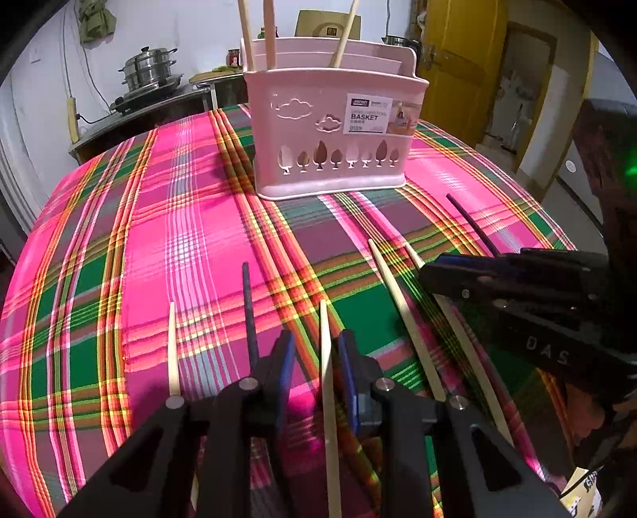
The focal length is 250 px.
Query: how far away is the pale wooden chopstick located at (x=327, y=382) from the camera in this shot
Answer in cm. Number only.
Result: 11.4
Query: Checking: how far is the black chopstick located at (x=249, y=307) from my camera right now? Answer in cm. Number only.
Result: 13.8
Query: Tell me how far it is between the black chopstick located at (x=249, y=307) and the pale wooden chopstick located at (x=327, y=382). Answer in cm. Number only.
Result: 6.1
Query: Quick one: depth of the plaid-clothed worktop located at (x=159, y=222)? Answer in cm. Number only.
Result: 18.1
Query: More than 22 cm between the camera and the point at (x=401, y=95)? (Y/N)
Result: N
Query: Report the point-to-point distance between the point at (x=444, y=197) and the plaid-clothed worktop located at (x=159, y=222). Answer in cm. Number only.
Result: 27.2
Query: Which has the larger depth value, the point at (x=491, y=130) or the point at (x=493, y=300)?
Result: point at (x=491, y=130)
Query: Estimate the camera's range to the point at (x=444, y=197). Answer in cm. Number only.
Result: 21.5
